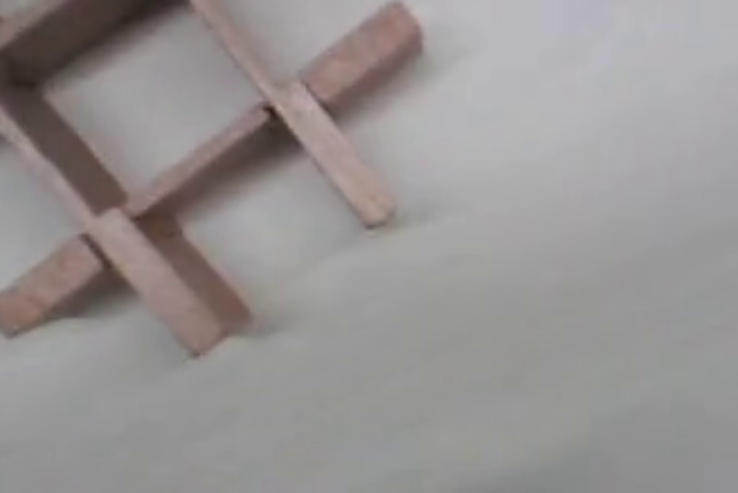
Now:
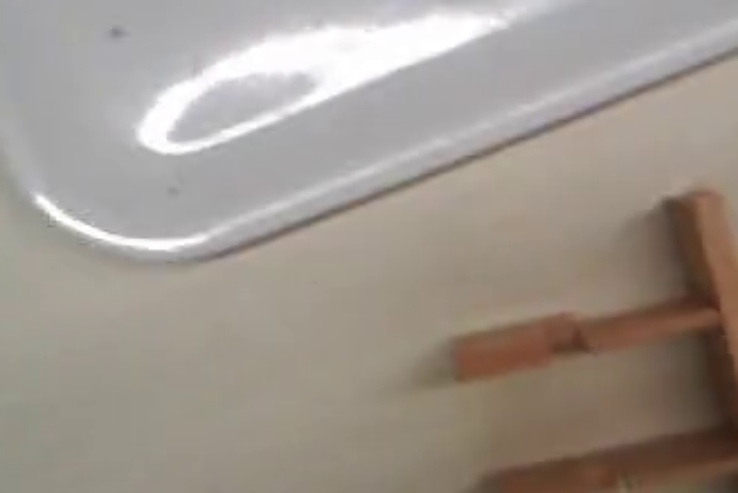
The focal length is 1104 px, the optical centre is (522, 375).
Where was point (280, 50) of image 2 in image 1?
out of view
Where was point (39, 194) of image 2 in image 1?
out of view
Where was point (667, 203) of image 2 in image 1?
out of view
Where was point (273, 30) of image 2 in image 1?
out of view
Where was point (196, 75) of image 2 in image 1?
out of view
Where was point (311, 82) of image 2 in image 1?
out of view
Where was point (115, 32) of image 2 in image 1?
out of view
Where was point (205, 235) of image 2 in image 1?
out of view
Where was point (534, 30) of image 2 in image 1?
out of view
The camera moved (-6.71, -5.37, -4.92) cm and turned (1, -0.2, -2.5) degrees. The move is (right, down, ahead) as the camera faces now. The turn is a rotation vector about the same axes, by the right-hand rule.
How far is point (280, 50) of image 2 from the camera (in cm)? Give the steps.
In image 1: out of view, so can't triangulate
Depth ≈ 21.5 cm
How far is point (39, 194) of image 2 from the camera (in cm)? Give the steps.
In image 1: out of view, so can't triangulate
Depth ≈ 21.3 cm
